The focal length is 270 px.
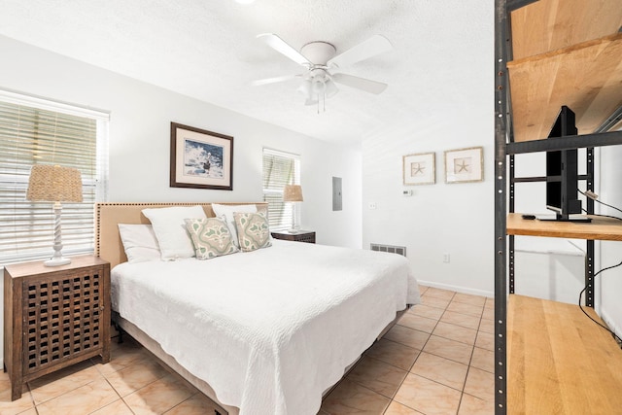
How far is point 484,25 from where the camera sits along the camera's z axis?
6.11 ft

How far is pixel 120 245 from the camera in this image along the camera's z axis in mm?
2473

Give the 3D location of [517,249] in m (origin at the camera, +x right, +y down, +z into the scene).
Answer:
(2.18, 0.44, 2.87)

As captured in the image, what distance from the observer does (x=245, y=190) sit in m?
3.79

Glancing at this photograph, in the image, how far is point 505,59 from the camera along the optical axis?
762mm

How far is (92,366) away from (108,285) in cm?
61

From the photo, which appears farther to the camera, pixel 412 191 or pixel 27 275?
pixel 412 191

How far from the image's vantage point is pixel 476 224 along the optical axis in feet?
11.6

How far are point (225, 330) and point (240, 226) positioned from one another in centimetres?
172

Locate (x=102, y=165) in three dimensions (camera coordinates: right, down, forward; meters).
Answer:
(-1.94, -0.39, 2.54)

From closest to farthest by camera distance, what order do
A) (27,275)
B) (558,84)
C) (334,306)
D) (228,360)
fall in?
(558,84), (228,360), (334,306), (27,275)

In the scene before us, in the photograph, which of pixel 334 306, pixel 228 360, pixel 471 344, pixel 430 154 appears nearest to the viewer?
pixel 228 360

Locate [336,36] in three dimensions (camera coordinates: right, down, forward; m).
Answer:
(0.19, -1.24, 1.98)

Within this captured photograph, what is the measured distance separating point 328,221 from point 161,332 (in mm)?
3952

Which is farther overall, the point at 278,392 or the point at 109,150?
the point at 109,150

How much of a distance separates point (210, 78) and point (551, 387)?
310cm

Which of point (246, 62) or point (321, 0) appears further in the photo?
point (246, 62)

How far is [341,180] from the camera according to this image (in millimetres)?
5781

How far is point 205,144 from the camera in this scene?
3275 millimetres

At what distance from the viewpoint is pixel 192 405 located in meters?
1.63

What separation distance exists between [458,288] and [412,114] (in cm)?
243

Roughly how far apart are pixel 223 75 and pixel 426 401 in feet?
9.90

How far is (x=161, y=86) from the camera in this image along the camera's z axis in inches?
112
